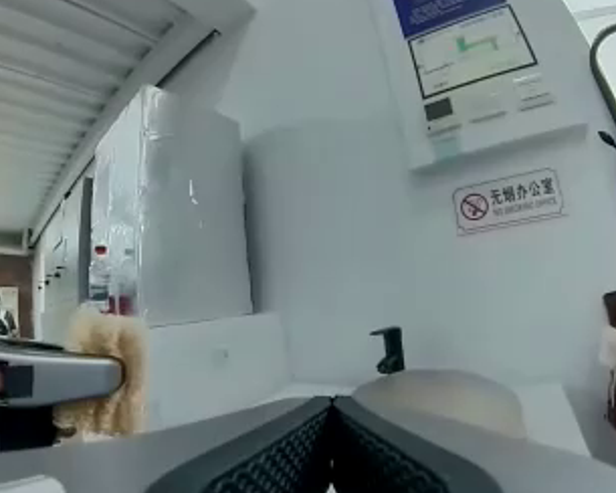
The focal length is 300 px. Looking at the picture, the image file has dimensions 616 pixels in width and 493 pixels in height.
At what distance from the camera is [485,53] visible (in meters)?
0.61

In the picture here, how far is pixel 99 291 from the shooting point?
2.342ft

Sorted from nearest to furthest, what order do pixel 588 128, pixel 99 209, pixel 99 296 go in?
1. pixel 588 128
2. pixel 99 296
3. pixel 99 209

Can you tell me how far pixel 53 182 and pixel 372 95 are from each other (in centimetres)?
373.9

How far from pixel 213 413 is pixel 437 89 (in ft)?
3.19

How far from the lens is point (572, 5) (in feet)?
1.61

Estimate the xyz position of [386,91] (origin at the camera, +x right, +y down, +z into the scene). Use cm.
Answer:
(22.1, -44.8, 80.5)

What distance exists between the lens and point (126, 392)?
183mm

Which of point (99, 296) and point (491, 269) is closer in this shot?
point (491, 269)

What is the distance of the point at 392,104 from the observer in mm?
791

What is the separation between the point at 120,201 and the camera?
790 mm

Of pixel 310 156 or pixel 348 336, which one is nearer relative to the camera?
pixel 348 336

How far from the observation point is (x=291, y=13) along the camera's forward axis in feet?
3.54

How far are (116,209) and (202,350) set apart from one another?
0.48m

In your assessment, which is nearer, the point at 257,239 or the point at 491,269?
the point at 491,269

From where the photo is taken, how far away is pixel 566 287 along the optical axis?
0.52 metres

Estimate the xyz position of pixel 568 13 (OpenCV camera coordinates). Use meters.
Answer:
(0.631, -0.588, 0.486)

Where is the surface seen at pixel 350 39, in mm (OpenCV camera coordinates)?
(131, -692, 896)

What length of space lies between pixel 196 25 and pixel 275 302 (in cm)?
149.6

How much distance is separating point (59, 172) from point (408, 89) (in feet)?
11.88

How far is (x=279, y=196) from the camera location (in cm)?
100.6

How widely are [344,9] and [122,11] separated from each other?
1.35 m

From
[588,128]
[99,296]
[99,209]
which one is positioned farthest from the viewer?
[99,209]
